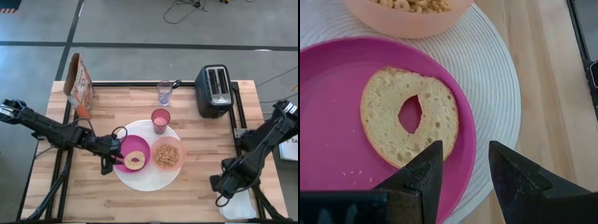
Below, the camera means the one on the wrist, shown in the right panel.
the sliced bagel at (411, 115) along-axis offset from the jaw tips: 9 cm
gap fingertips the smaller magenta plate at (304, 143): 15 cm
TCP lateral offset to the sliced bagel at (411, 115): 5 cm left
